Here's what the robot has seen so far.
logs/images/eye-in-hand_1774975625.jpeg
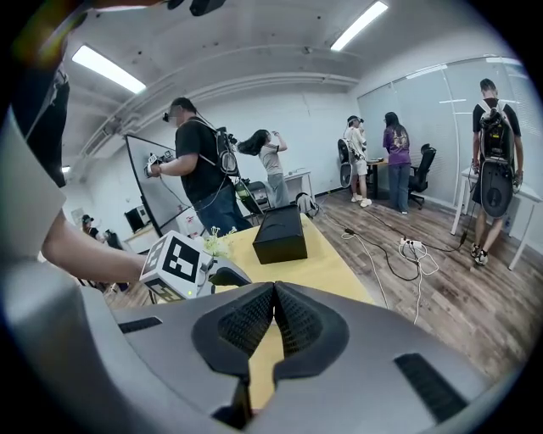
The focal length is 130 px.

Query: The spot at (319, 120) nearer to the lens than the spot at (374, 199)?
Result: no
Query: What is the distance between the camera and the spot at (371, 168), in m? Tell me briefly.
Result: The spot at (371, 168) sits about 2.63 m away.
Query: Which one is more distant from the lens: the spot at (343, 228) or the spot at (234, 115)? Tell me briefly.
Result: It would be the spot at (234, 115).
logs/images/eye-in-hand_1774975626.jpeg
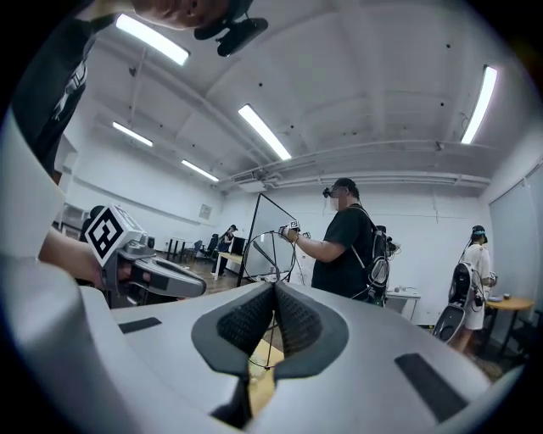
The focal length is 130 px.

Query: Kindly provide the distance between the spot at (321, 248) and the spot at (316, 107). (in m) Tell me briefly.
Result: Estimated: 2.92 m.
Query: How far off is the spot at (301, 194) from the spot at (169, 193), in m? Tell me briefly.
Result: ~4.79 m
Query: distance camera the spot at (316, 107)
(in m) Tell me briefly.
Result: Somewhere near 2.11 m.
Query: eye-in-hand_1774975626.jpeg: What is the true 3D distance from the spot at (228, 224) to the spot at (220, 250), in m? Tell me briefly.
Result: 1.58 m or so.
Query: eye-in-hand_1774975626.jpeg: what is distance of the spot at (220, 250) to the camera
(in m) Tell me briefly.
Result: That's 3.81 m.
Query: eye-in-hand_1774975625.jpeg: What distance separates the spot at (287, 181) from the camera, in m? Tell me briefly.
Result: The spot at (287, 181) sits about 3.12 m away.
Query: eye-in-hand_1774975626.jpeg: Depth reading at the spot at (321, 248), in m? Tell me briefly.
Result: About 0.73 m from the camera.
